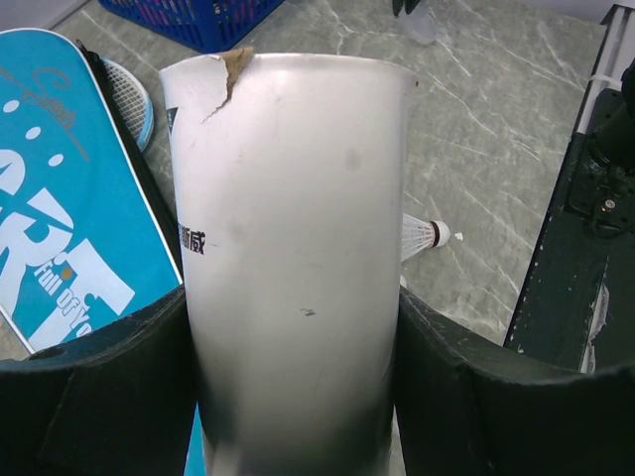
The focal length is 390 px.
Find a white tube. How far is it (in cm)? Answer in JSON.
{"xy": [288, 143], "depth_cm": 7.8}
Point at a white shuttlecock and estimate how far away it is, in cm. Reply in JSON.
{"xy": [420, 235], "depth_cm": 37.3}
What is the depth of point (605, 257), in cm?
38.1
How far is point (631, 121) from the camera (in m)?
0.382
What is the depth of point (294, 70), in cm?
7.4
